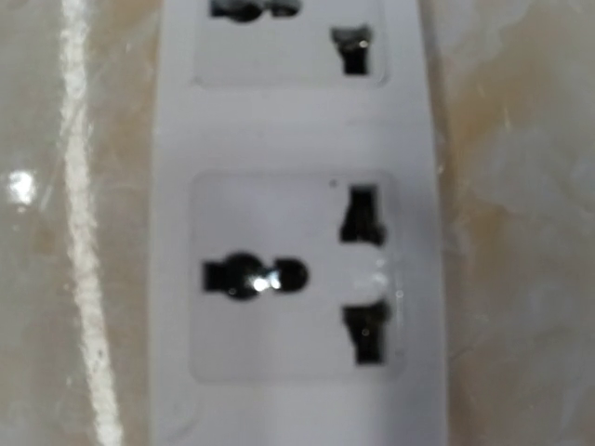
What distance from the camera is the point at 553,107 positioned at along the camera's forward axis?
4.86 inches

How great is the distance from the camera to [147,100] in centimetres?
11.6

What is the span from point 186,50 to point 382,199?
4.6 cm

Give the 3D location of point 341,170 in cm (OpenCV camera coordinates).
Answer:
(0.9, -0.9, 8.2)

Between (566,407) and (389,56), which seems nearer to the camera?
(389,56)

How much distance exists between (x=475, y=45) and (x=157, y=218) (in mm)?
97

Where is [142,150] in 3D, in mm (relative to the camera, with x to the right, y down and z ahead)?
(-38, -18, 116)

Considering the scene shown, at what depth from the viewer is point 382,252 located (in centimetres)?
8.0

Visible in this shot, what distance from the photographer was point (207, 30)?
8.6cm

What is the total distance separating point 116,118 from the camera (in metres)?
0.115

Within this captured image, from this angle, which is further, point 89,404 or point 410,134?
point 89,404

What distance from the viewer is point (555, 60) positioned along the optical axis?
123 mm

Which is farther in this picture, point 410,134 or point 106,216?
point 106,216

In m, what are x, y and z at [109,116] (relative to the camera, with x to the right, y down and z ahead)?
(-0.047, -0.027, 0.115)

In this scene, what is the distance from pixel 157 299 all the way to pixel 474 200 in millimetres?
86

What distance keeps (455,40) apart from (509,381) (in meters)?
0.097

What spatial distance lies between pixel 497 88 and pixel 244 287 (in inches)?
3.60

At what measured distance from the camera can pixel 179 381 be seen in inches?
2.93

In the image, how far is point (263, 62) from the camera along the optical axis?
8.5cm

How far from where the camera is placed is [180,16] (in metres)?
0.087

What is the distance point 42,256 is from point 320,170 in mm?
79
